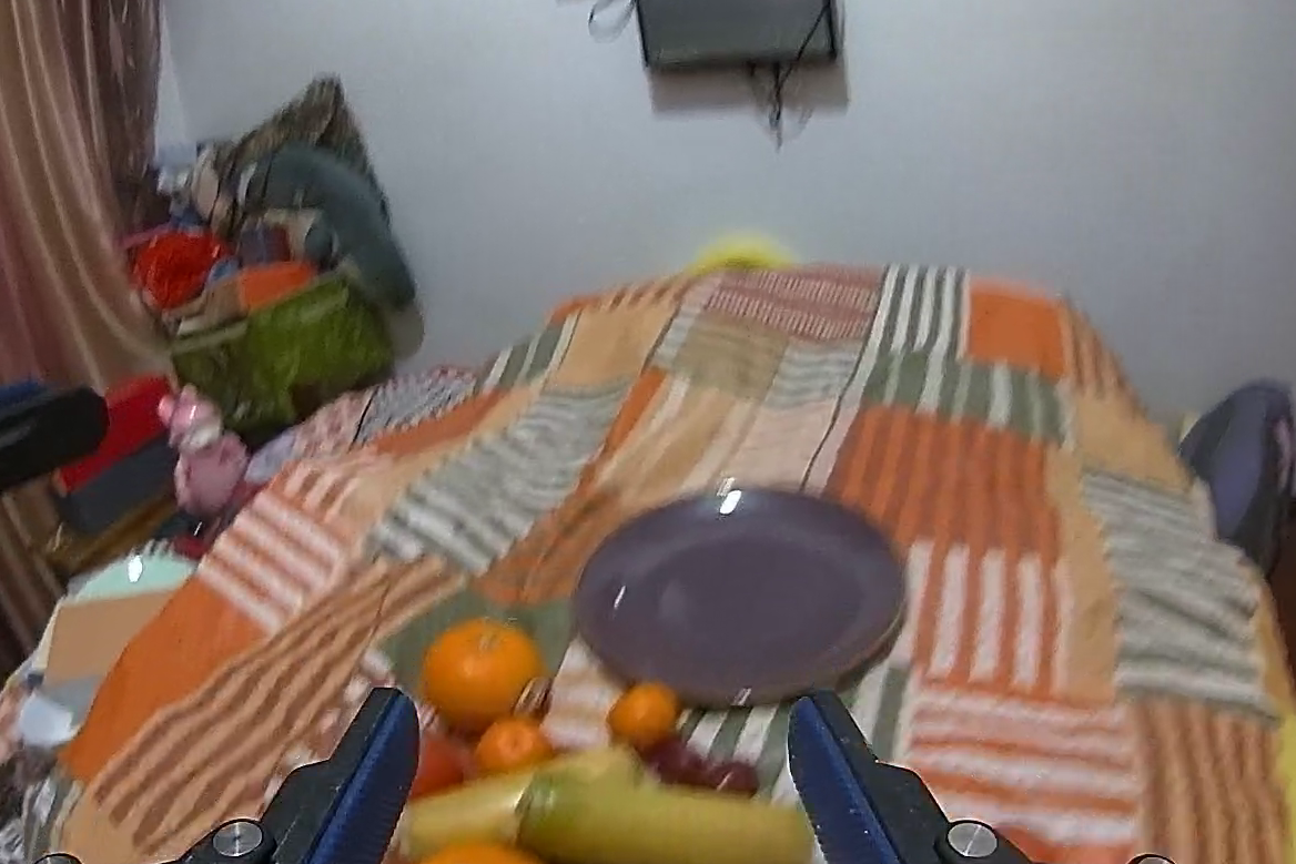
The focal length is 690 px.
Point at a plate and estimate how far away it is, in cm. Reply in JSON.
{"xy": [745, 593], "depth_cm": 39.8}
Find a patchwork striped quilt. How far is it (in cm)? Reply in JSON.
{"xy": [1084, 683], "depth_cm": 28.9}
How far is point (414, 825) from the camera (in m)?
0.255
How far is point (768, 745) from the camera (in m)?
0.296
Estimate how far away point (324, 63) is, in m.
1.389
